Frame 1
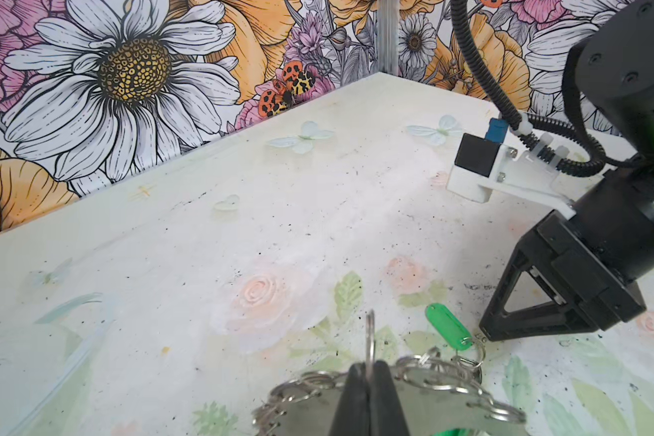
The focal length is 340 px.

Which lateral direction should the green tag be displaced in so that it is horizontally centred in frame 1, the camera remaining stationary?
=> left
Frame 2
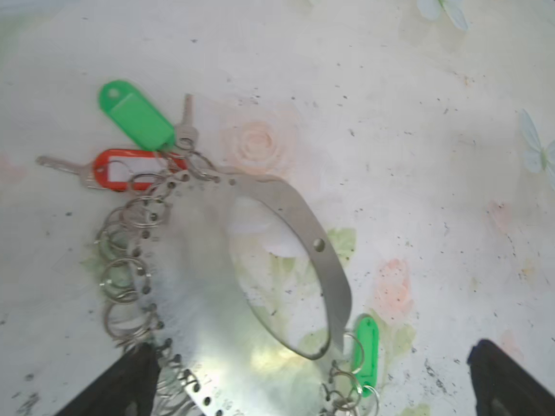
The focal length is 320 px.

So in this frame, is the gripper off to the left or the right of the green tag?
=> right
